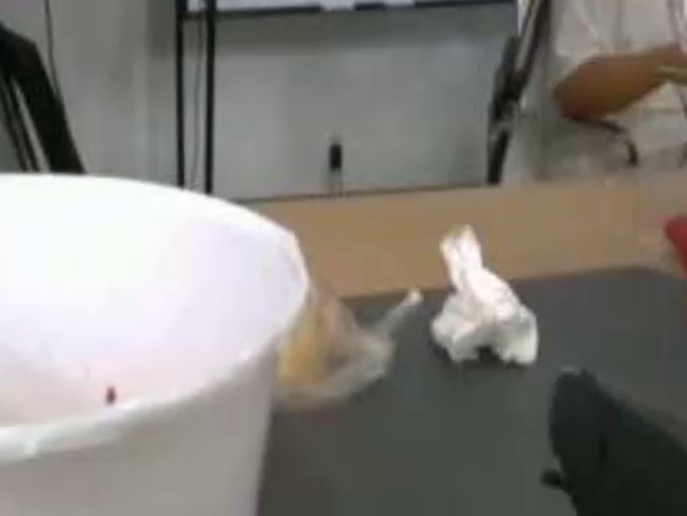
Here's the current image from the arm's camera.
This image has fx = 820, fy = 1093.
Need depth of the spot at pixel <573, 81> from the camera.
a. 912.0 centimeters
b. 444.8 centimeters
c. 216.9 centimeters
c. 216.9 centimeters
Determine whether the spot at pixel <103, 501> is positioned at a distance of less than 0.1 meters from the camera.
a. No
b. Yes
a. No
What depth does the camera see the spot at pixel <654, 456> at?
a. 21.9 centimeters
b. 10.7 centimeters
b. 10.7 centimeters
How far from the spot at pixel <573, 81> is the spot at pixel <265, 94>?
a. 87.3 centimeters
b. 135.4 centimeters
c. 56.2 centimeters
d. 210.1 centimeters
b. 135.4 centimeters
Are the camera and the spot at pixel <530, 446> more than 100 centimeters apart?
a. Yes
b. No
b. No
